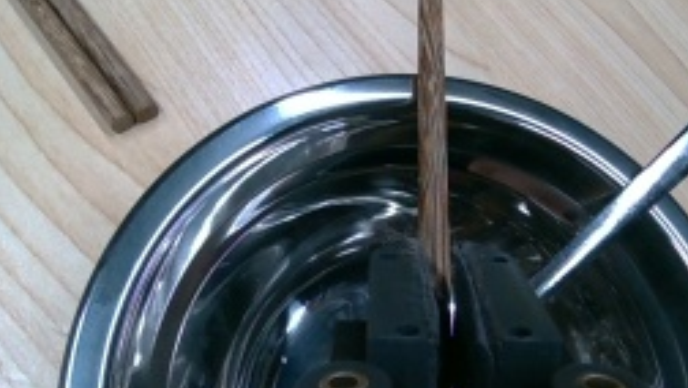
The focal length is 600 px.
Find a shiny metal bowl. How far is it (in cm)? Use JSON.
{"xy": [227, 282], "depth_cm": 12.6}
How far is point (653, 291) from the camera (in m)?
0.137
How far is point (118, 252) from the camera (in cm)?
10.8
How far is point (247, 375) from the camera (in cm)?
12.3
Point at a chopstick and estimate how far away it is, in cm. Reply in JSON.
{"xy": [102, 75], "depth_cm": 17.0}
